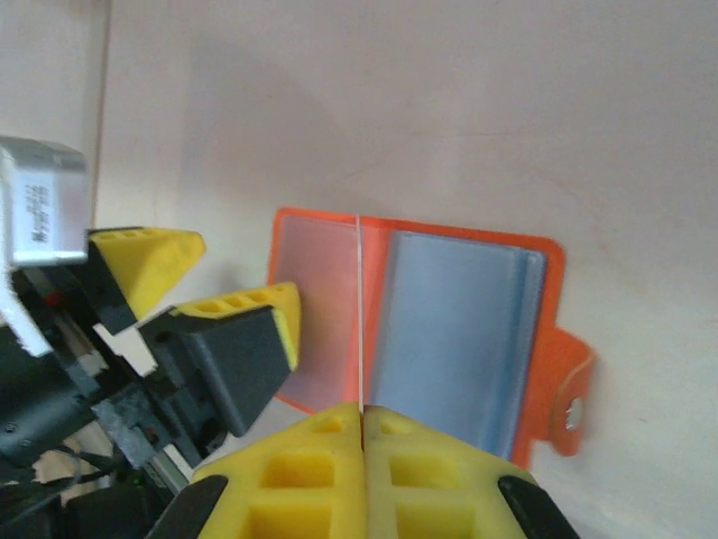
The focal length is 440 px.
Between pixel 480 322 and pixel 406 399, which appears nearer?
pixel 480 322

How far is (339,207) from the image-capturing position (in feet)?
0.771

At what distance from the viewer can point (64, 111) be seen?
22.29 inches

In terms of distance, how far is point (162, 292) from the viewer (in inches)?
10.69

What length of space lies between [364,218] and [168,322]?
0.341 ft

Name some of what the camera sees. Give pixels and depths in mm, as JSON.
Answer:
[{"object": "holder", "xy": [449, 326], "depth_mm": 184}]

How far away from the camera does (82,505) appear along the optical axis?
35.4 centimetres

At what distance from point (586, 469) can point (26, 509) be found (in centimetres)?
37.9

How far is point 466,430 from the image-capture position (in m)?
0.177

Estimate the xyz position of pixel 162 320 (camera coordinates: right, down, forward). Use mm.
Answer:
(-74, 19, 166)

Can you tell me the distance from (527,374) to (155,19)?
1.550 feet

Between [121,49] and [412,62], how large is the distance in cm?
45.1

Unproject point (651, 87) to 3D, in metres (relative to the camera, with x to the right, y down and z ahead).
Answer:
(0.091, -0.056, 0.135)

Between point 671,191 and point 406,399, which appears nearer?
point 671,191

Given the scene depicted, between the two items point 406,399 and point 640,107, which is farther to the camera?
point 406,399

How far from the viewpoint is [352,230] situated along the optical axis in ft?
0.745

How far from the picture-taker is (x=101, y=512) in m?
0.357

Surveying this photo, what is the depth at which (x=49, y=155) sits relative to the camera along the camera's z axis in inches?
6.08
